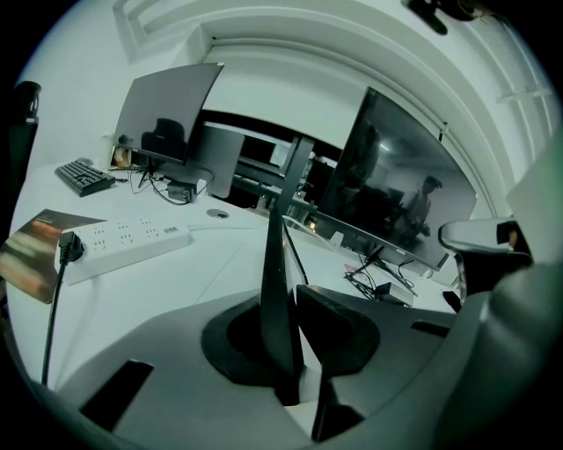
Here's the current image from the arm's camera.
> How far apart, point to point, are the point at column 219, row 181 and the big dark monitor at column 405, row 203? Reply in plain English.
The big dark monitor at column 405, row 203 lies at a distance from the point at column 219, row 181 of about 57.3 centimetres.
> The point at column 321, row 254 is how far from the camera? Reply in plain English.
From where the picture was taken, the point at column 321, row 254 is about 37.4 centimetres away.
> What's the additional depth of the point at column 310, row 254 compared with the point at column 371, row 154? Reply in plain English.
With the point at column 371, row 154 set to zero depth, the point at column 310, row 254 sits at 10.4 centimetres.
> Would you say the point at column 219, row 181 is behind the big dark monitor at column 405, row 203, depth-wise, from the camera's view?
yep
> How far back from the lens is the point at column 210, row 158? Reply in plain English.
Measured from the camera, the point at column 210, row 158 is 40.6 centimetres away.
> Camera-to-point at column 392, row 273 range? Reply in plain English.
From the viewpoint of this photo, the point at column 392, row 273 is 38.0 centimetres away.
> Where along the depth axis is the point at column 193, row 205, counting from the camera? Reply in plain English.
The point at column 193, row 205 sits 35.3 centimetres from the camera.
